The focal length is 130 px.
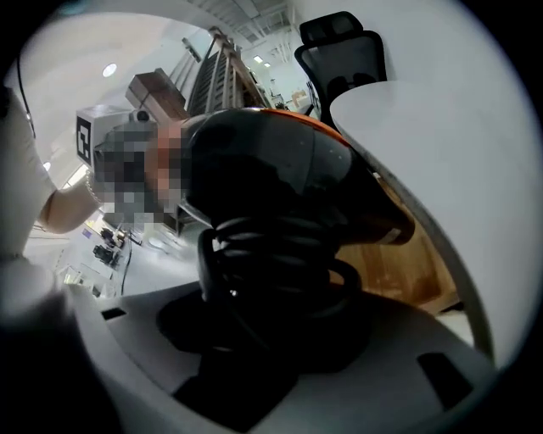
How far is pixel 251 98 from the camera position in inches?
64.47

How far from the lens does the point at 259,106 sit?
1683 millimetres
